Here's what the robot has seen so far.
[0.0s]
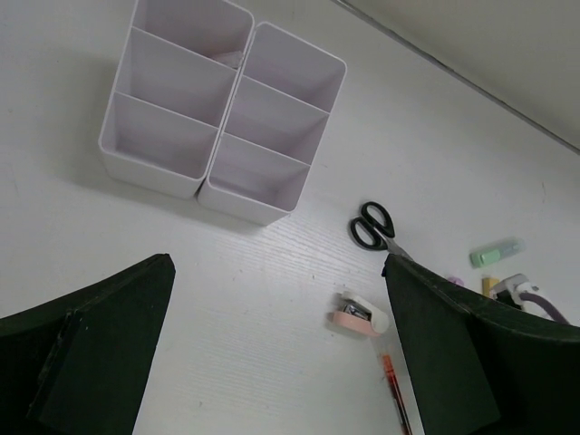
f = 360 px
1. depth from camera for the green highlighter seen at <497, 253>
Approximately 54.5 cm.
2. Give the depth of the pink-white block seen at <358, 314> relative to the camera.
42.1 cm.
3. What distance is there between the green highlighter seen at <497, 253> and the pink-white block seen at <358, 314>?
I'd say 27.7 cm.
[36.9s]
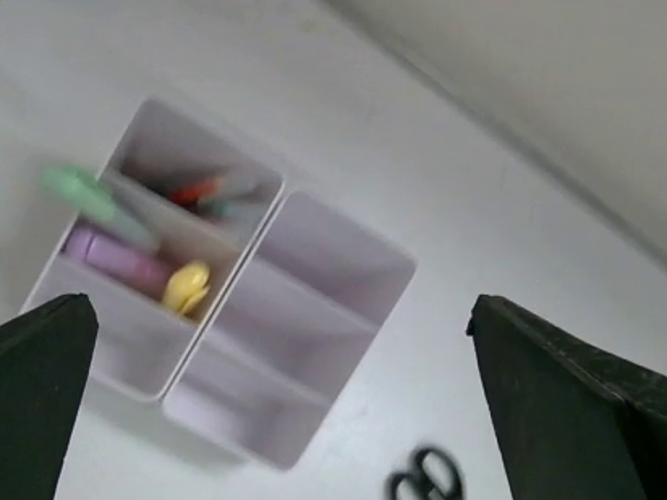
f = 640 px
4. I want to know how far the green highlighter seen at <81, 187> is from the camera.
Approximately 30.3 cm.
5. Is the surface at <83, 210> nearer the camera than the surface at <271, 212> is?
Yes
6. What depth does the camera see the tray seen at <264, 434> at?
Its depth is about 45.7 cm.
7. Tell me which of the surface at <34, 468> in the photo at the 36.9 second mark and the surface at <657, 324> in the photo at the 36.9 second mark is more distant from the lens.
The surface at <657, 324> in the photo at the 36.9 second mark is farther.
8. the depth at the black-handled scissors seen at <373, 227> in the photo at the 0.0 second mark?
Approximately 47.3 cm.
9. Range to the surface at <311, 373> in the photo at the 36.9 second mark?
Close to 45.0 cm.
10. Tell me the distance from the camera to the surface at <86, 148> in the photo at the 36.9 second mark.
46.1 cm.
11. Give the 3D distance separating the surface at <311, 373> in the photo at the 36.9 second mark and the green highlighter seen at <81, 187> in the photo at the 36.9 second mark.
Around 21.6 cm.
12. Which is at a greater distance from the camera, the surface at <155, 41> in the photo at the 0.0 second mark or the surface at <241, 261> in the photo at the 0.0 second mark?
The surface at <241, 261> in the photo at the 0.0 second mark is the more distant one.
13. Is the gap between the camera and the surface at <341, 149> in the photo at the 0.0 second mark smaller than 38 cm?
No
